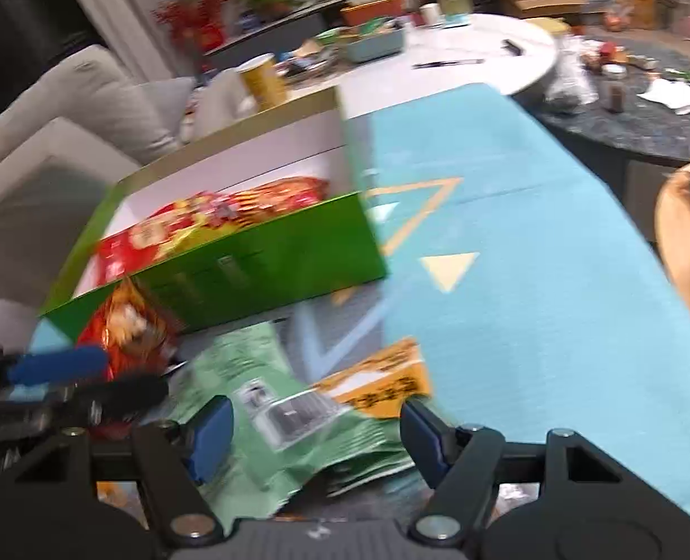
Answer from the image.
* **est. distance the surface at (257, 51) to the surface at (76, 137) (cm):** 191.2
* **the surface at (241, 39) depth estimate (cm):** 197.5
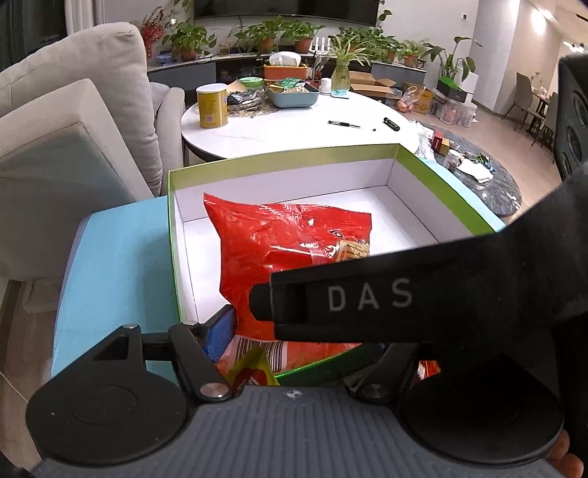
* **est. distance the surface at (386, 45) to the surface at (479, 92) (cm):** 220.5
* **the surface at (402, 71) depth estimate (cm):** 204.2
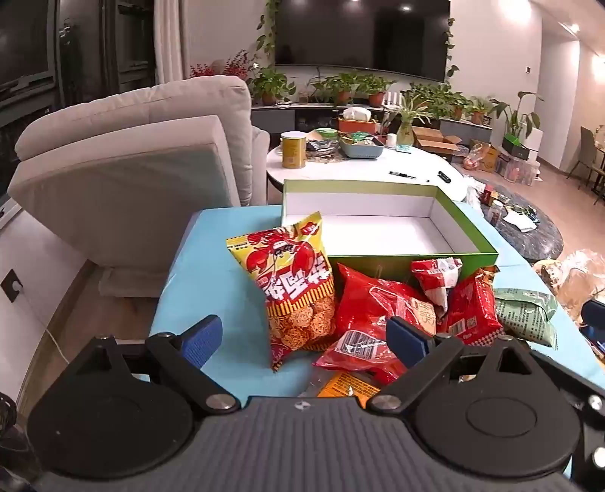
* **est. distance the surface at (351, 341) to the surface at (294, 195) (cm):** 29.4
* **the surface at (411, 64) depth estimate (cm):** 198.6
